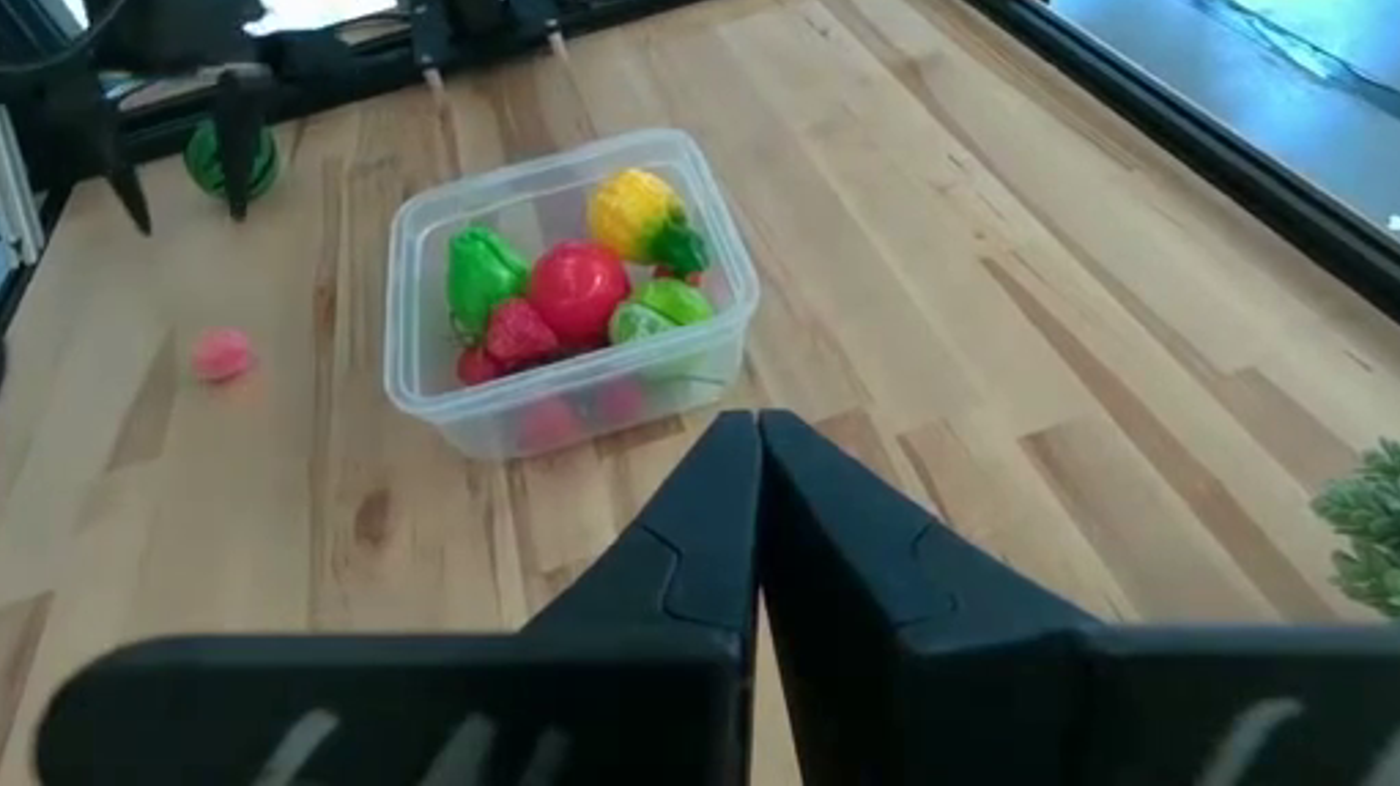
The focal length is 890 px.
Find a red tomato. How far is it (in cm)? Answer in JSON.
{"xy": [582, 288], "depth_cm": 44.0}
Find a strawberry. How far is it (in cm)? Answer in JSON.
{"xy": [519, 335], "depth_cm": 44.1}
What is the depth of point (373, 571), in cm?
38.7
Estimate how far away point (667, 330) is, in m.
0.421
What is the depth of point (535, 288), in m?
0.450
